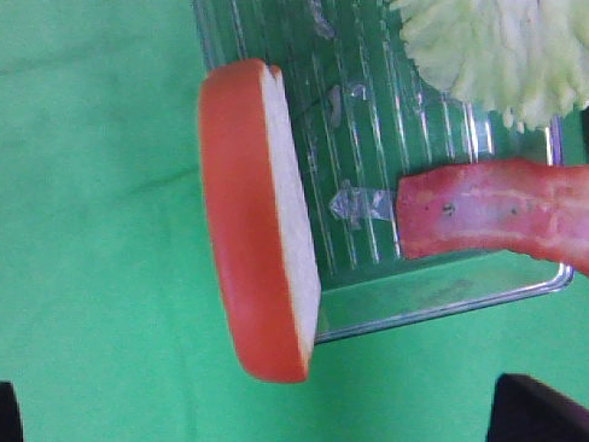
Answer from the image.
Question: I need the offset from my fingertips to the tray at pixel (369, 123) along my own left/right, up/down and forward/back axes. Report lengths in mm. Digits only. Count right and up and forward as positive.
Answer: [+59, +33, +189]

Question: the move, not forward, that aims the claw at the bacon strip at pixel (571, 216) (mm)? Digits only. Count right and up as positive.
Answer: [+128, +5]

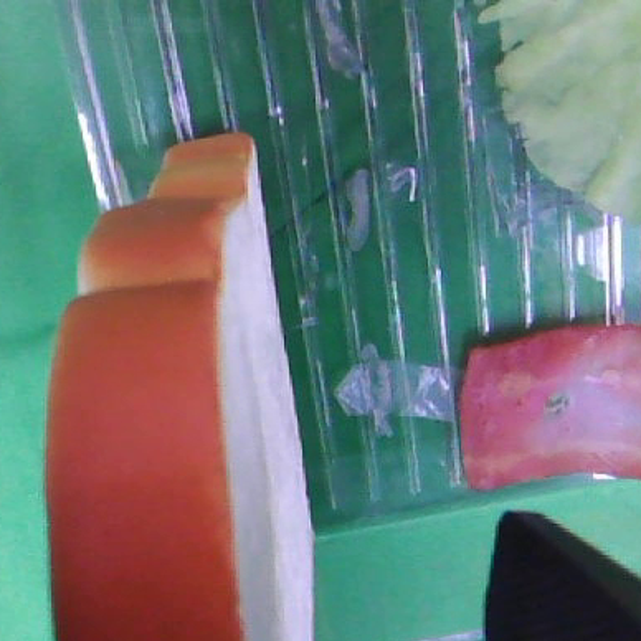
Question: I need the offset from my fingertips to the lettuce along my own left/right, up/down and forward/back axes. Report lengths in mm. Digits only. Count right and up and forward as positive.
Answer: [+92, +64, +88]

